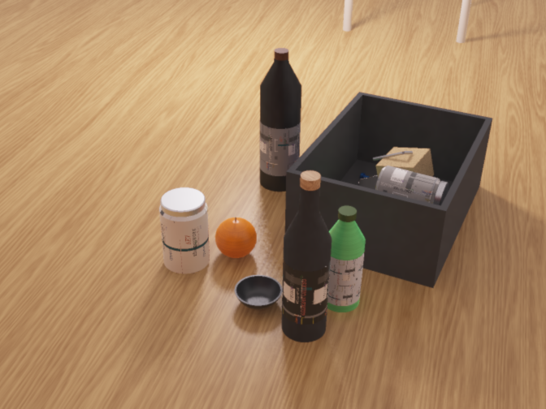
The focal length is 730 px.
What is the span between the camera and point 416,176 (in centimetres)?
137.9

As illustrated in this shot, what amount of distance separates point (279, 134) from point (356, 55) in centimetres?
86.3

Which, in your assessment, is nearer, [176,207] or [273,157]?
[176,207]

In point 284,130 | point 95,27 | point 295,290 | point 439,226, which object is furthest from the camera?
point 95,27

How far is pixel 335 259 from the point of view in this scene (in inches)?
48.42

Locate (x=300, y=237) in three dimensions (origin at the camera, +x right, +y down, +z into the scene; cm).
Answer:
(4.2, 5.0, 112.2)

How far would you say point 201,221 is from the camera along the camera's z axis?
4.343ft

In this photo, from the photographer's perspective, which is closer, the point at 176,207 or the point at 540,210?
the point at 176,207

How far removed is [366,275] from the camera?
1.377 meters

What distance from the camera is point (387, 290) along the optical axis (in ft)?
4.395

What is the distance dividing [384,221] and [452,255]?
198 millimetres

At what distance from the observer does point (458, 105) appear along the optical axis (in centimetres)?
200.5

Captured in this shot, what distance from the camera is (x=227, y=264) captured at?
1401 mm

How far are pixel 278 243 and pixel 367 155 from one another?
38.9 cm

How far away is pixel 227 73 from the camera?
2.176 m

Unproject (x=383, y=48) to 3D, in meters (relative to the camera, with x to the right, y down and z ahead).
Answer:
(0.357, -0.503, 2.363)

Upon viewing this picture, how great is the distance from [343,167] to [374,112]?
5.70 inches

